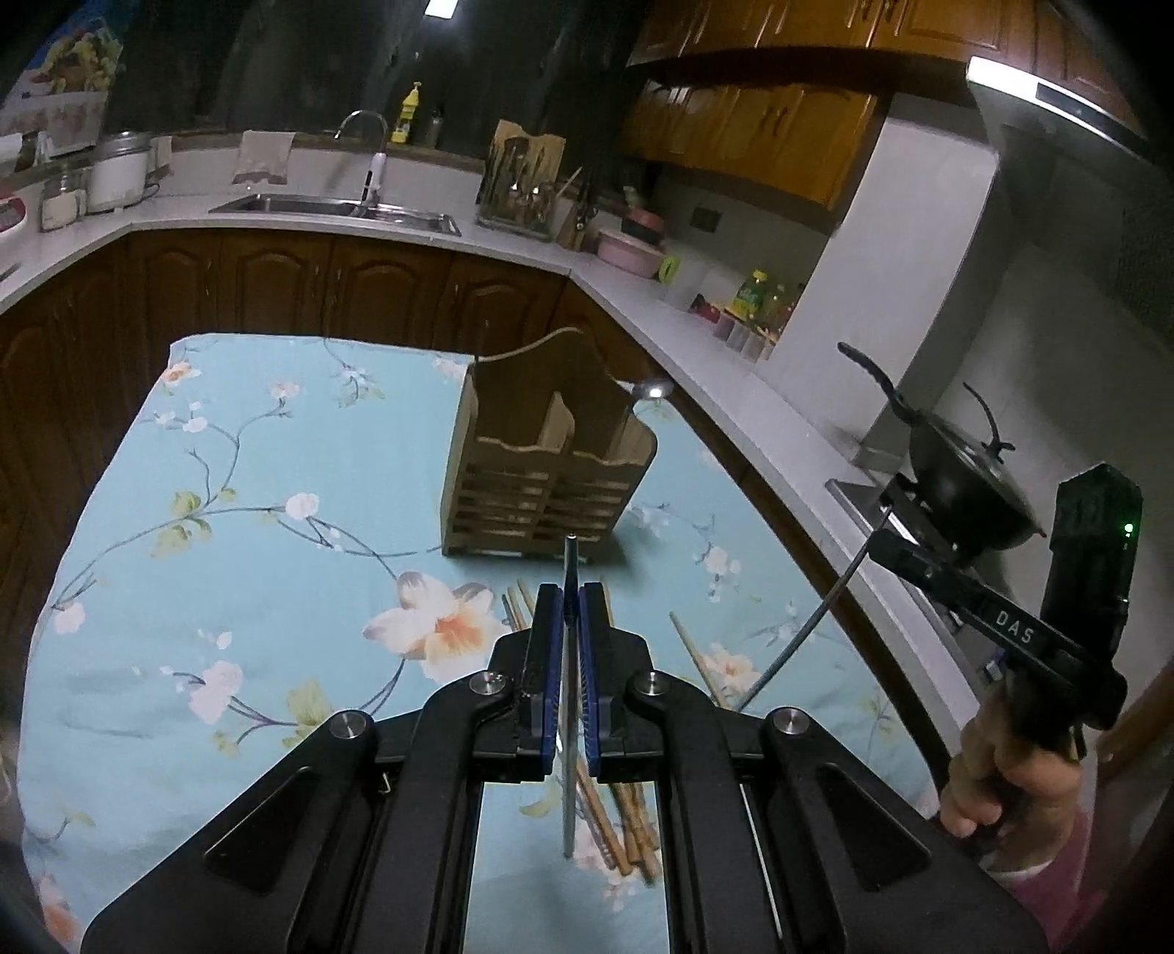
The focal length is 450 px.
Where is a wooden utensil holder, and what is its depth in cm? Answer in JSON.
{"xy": [547, 470], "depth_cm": 33.0}
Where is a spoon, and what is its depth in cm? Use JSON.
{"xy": [654, 390], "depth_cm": 36.4}
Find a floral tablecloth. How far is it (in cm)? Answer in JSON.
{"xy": [243, 529], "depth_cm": 29.5}
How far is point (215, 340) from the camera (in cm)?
46.2
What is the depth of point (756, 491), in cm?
64.6
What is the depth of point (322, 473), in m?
0.376
